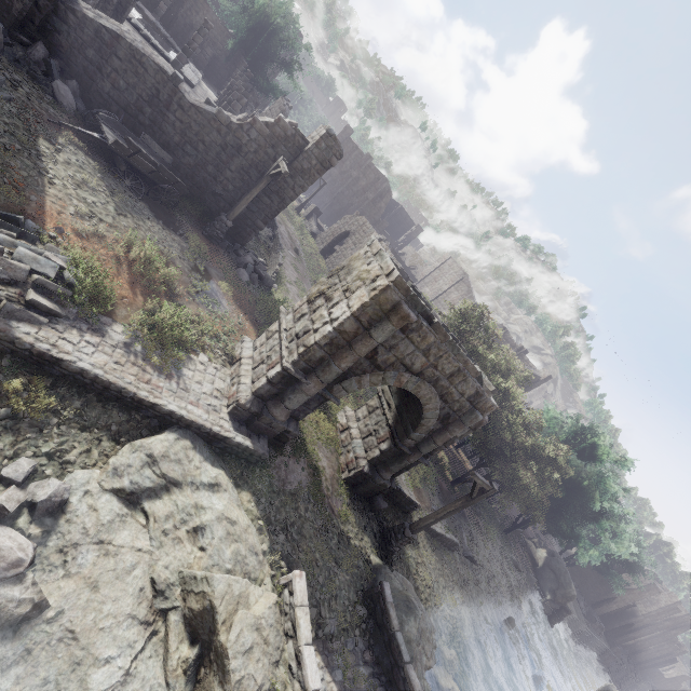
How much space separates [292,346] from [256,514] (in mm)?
4602

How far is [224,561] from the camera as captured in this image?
24.5 feet

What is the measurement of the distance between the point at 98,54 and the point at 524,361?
5041 centimetres

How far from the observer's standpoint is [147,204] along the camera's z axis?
12.6m

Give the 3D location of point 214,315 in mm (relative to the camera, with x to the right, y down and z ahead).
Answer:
(-4491, -1016, 11828)

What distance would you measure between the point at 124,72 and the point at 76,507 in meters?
14.9

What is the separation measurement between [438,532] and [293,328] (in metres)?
14.4

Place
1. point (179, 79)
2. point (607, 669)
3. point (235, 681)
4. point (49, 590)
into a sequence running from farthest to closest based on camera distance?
point (607, 669) → point (179, 79) → point (235, 681) → point (49, 590)

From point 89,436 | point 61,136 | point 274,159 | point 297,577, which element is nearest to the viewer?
point 89,436

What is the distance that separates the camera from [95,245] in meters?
9.12

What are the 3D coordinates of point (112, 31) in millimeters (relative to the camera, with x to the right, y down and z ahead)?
(-8071, -10880, 11984)

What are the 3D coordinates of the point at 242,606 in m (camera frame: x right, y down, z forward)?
(-2.05, 5.19, 6.87)

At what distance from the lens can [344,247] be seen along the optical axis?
111ft

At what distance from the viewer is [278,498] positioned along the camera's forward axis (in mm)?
10094

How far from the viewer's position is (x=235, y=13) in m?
35.6

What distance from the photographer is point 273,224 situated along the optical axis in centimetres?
2483

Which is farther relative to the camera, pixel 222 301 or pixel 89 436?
pixel 222 301

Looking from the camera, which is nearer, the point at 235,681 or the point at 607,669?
the point at 235,681

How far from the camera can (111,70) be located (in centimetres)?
1262

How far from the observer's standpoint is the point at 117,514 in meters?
6.66

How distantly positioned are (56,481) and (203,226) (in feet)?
40.5

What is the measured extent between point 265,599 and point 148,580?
241cm
